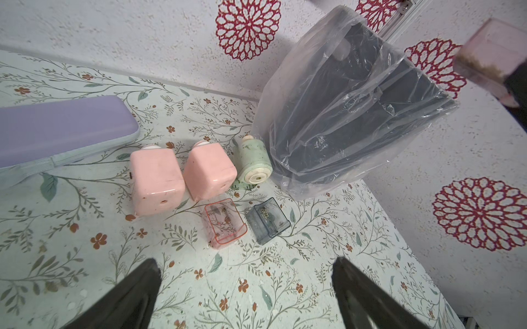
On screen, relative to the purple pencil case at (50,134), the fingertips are lower.
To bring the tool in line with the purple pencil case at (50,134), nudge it left.
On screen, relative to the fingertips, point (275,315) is lower.
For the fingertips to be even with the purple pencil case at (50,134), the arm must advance 14.9 cm.
